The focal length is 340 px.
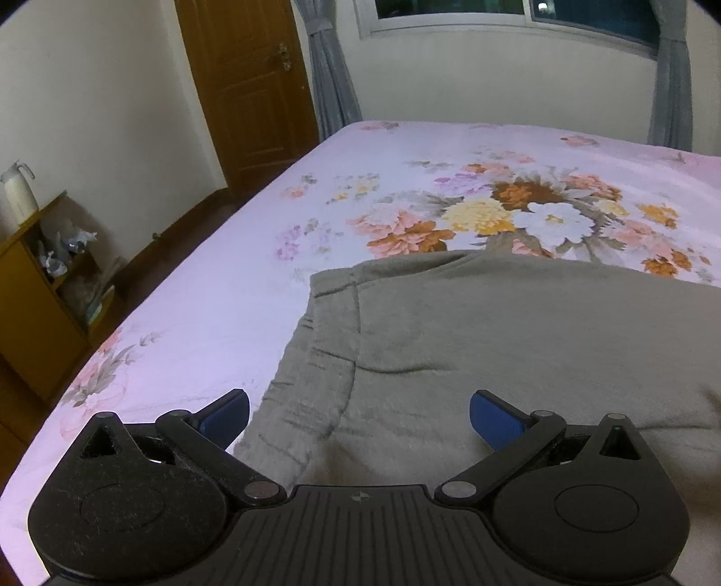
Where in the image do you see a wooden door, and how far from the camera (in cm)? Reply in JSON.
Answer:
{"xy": [253, 85], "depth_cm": 165.8}

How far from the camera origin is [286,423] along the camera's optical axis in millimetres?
264

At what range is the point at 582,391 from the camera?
0.232 metres

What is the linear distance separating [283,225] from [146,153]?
1829 millimetres

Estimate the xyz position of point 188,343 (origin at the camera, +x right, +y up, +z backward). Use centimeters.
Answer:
(-20.6, -3.5, -36.5)

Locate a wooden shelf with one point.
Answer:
[40, 288]

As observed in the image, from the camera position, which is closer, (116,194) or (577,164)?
(577,164)

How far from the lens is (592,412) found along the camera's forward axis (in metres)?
0.210

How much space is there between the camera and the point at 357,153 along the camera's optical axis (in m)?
0.777

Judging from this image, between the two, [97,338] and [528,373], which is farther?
[97,338]

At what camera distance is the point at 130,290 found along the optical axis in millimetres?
1592

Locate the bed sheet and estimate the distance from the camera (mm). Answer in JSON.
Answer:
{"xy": [405, 171], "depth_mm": 647}

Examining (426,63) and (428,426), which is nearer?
(428,426)

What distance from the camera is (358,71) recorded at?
4.890 ft

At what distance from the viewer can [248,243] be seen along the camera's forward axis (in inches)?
20.31

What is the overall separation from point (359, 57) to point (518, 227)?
1.624m

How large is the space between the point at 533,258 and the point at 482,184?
0.251 m

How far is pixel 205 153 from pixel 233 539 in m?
2.617

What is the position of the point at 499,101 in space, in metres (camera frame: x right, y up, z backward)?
(0.702, 1.083, -1.367)

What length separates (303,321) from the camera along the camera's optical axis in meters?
0.361
